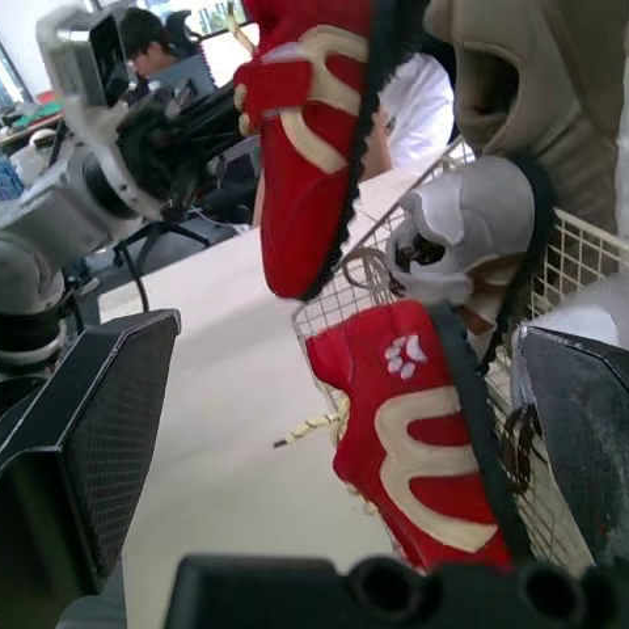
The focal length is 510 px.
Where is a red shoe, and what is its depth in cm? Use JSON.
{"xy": [405, 455], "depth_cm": 20.5}
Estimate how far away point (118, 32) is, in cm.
29.0
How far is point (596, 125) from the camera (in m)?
0.24
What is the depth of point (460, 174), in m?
0.25
